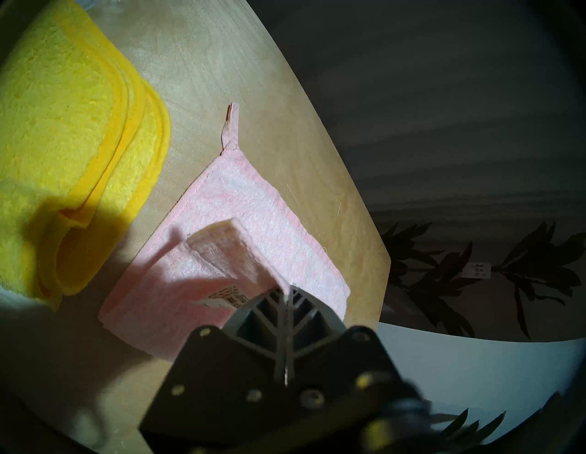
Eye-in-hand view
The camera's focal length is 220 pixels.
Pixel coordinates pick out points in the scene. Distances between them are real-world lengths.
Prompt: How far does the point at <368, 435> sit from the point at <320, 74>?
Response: Approx. 95.3 cm

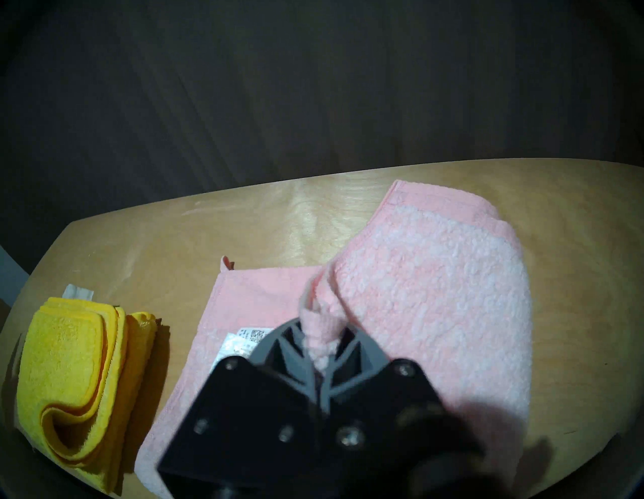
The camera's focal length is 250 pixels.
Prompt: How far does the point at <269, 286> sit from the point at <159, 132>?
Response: Approx. 104.1 cm

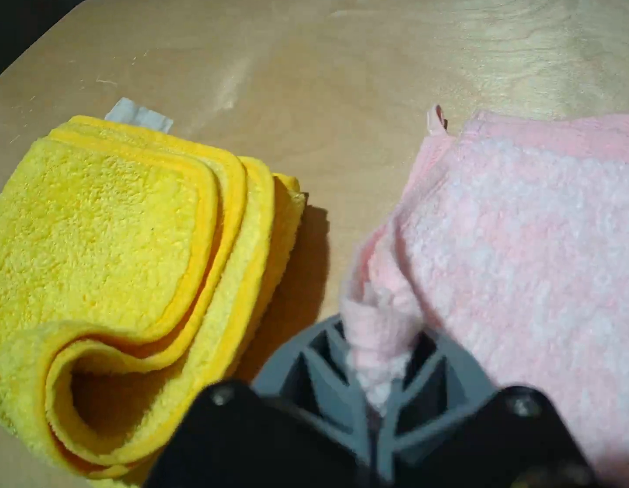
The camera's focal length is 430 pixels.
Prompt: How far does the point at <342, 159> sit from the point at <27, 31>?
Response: Approx. 237.9 cm

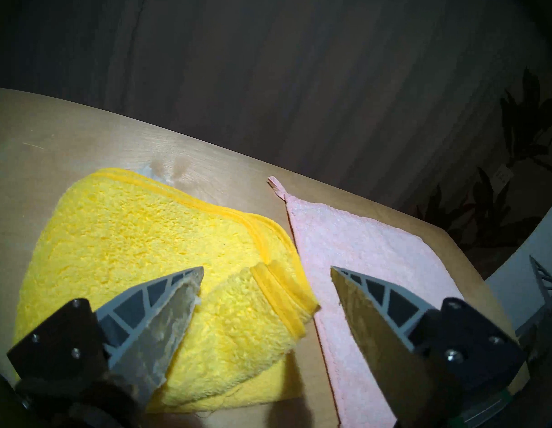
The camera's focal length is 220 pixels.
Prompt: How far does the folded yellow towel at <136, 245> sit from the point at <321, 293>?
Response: Approx. 17.5 cm

